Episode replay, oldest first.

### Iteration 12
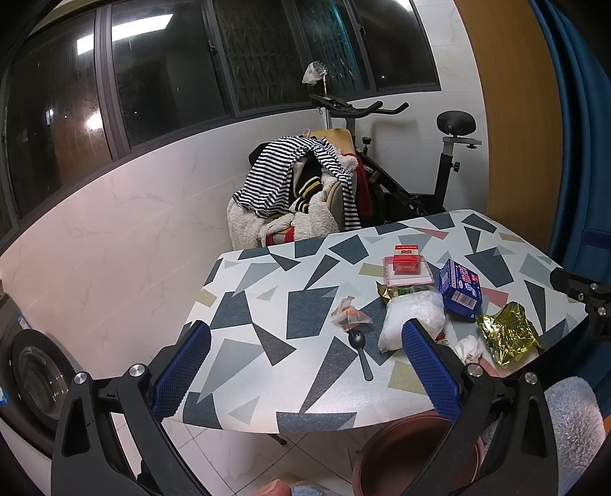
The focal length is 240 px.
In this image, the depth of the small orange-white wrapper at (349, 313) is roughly 40cm.
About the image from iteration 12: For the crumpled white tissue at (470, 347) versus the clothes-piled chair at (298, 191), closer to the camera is the crumpled white tissue.
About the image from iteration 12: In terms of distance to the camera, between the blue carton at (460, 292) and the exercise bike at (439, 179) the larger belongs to the exercise bike.

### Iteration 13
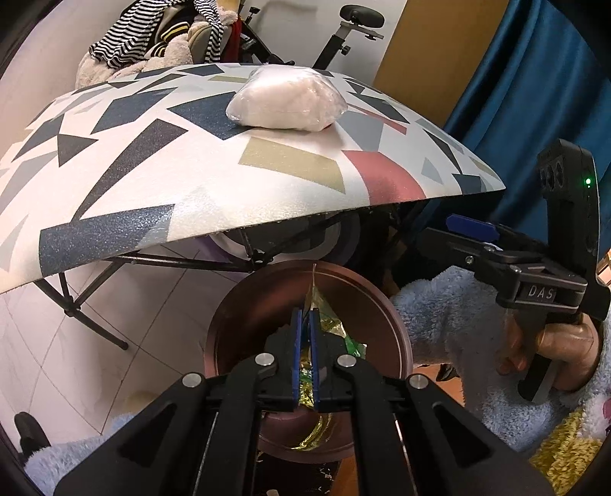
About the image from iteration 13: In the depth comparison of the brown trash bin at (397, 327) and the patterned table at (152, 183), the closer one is the patterned table.
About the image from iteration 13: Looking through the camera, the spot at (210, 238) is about 48cm away.
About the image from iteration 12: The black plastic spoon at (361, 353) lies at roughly 36cm from the camera.
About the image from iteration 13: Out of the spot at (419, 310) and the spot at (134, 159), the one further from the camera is the spot at (419, 310).
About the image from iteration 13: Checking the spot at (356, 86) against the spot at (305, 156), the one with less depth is the spot at (305, 156).
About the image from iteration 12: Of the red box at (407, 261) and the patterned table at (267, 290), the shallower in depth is the red box.
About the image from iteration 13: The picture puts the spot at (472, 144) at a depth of 50cm.
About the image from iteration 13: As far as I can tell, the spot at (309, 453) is 18cm from the camera.
